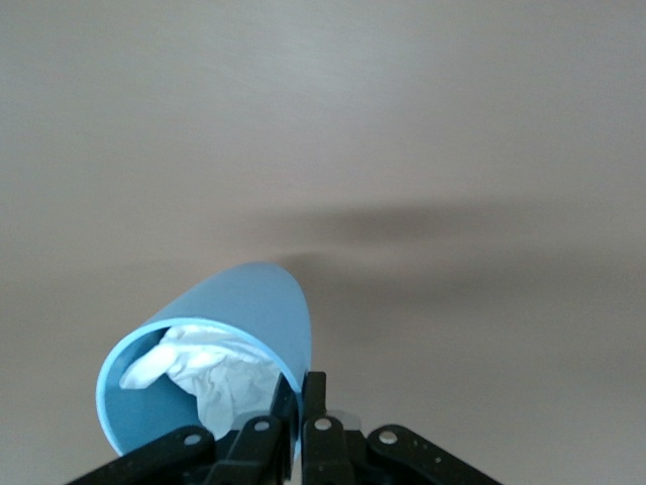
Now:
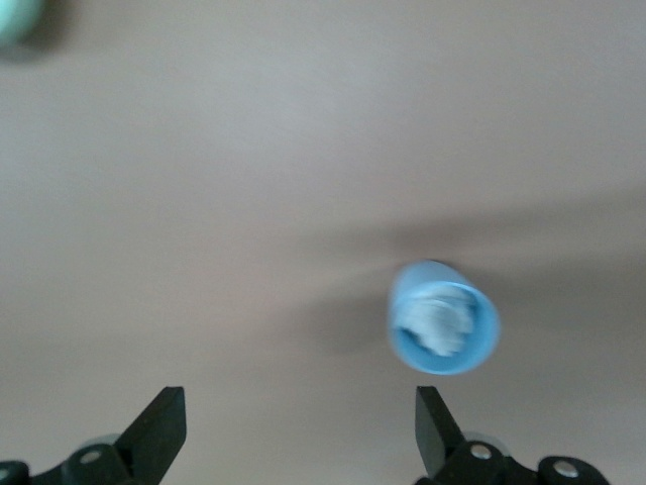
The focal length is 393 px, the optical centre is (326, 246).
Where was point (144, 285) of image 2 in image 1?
[171, 258]
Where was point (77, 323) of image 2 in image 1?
[74, 301]
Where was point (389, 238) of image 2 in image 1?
[499, 222]
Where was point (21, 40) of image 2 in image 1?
out of view
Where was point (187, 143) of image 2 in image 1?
[251, 72]
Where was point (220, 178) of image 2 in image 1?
[291, 123]
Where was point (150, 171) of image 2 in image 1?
[196, 105]
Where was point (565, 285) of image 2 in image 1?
out of view
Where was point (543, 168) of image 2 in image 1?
out of view
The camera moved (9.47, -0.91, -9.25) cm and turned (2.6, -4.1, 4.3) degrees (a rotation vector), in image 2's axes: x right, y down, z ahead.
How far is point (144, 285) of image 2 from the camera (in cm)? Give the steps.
Match in image 1: (171, 258)
Lens distortion: small
Without the rotation = (171, 258) rotated by (-2.6, 4.1, -4.3) degrees = (204, 286)
Shift in x = 204 - 144 = 60 px
Pixels from centre = 204 - 326 = -122 px
Depth = (focal length · move right - pixels from centre · move ahead) / shift = (393 · 9.47 - (-122) · (-9.25)) / 60 = (3721.71 - 1128.5) / 60 = 2593.21 / 60 = 43.2 cm
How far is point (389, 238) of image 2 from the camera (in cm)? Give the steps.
Match in image 1: (499, 222)
Lens distortion: small
Without the rotation = (499, 222) rotated by (-2.6, 4.1, -4.3) degrees = (531, 225)
Shift in x = 531 - 389 = 142 px
Pixels from centre = 531 - 326 = 205 px
Depth = (focal length · move right - pixels from centre · move ahead) / shift = (393 · 9.47 - 205 · (-9.25)) / 142 = (3721.71 - (-1896.25)) / 142 = 5617.96 / 142 = 39.6 cm
